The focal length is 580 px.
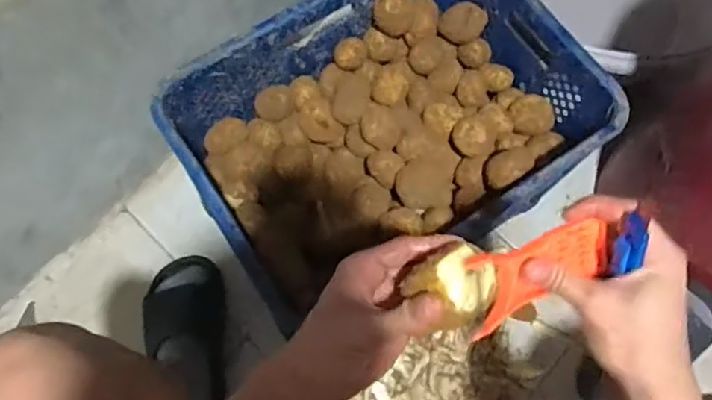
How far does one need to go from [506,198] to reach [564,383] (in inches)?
14.84

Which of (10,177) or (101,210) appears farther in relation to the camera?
(101,210)

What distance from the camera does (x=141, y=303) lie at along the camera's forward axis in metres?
0.869

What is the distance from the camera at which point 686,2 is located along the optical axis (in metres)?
1.091

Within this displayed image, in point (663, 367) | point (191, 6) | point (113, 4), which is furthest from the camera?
point (191, 6)

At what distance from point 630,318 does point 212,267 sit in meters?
0.670

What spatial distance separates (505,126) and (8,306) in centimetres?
77.5

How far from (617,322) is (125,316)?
0.718 meters

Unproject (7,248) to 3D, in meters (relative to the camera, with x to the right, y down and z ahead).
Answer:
(-0.473, 0.066, 0.794)

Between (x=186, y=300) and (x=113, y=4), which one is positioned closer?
(x=113, y=4)

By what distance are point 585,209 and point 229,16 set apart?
0.591 meters

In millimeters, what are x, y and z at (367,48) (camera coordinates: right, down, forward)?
(17, -222, 858)

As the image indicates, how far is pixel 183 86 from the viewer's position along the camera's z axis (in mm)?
715

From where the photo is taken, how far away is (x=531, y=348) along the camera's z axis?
35.29 inches

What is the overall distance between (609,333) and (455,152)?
0.454 meters

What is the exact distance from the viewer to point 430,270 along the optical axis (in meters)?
0.376

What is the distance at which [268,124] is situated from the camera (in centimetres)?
82.1

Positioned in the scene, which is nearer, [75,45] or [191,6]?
[75,45]

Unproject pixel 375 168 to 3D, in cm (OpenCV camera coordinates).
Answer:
(2.6, -4.2, 78.0)

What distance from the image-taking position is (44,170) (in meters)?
0.738

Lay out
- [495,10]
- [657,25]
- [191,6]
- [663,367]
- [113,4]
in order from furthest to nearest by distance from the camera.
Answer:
[657,25] → [495,10] → [191,6] → [113,4] → [663,367]

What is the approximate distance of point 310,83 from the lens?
0.838 meters

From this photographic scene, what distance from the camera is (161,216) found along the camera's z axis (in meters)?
0.903
